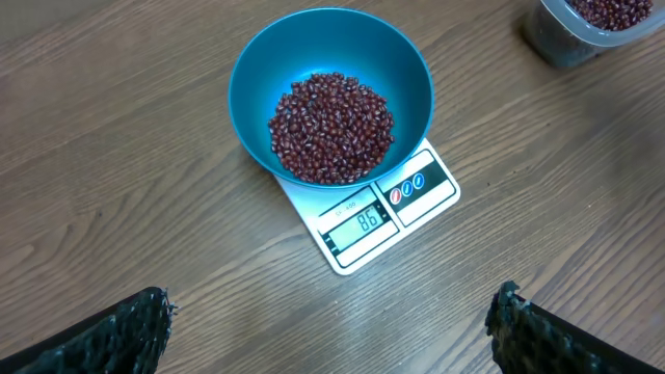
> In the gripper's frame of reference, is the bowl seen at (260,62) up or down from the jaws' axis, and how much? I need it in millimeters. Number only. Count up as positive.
40
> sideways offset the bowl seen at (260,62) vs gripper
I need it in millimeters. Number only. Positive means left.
67
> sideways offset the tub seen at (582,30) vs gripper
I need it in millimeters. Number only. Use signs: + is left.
-251
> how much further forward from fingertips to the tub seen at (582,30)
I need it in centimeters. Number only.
30.2
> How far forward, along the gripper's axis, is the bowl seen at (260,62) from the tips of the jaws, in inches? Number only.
10.0
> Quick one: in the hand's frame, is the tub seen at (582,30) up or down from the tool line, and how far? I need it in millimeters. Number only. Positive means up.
67
